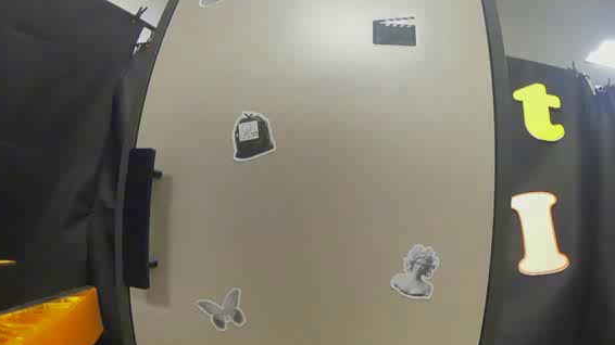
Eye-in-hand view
Q: Is the point at <126, 74> or is the shut cabinet door at pixel <323, 208> the farther one from the camera?
A: the point at <126, 74>
B: the shut cabinet door at pixel <323, 208>
A: A
Q: What's the camera's distance to the point at <346, 84>?
A: 0.19 m
B: 0.06 m
C: 0.32 m
D: 0.11 m
A: C
Q: Which of the point at <389, 221> or the point at <184, 165> is the shorter distance from the camera?
A: the point at <184, 165>
B: the point at <389, 221>
A: B
Q: How far away from the viewer does the point at <177, 122> sit?
A: 0.35 m
B: 0.56 m
A: A
Q: Distance of the point at <310, 230> relative to the point at <177, 122>?
A: 0.36 m
B: 0.19 m
A: B
Q: Depth estimate for the point at <310, 230>, please.
A: 0.51 m
B: 0.85 m
C: 0.30 m
A: C
